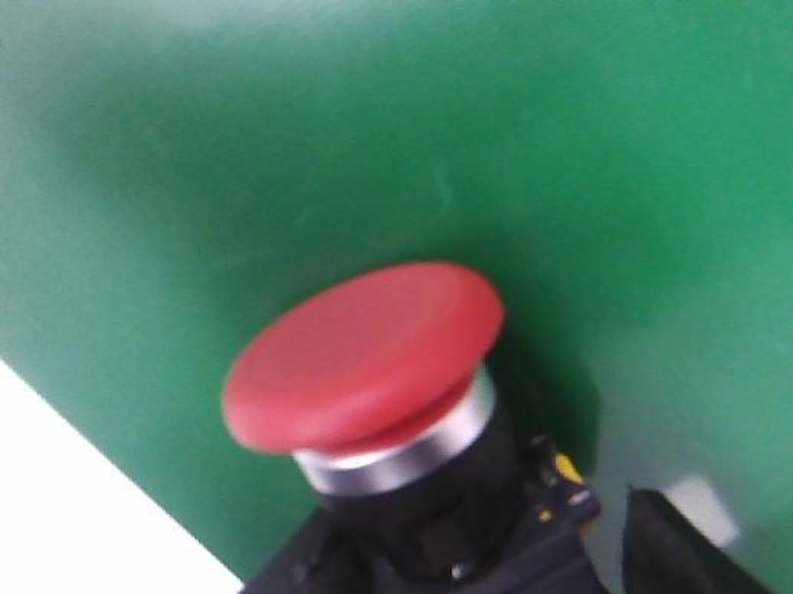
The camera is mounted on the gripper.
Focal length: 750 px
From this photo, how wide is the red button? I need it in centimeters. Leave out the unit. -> 3.9
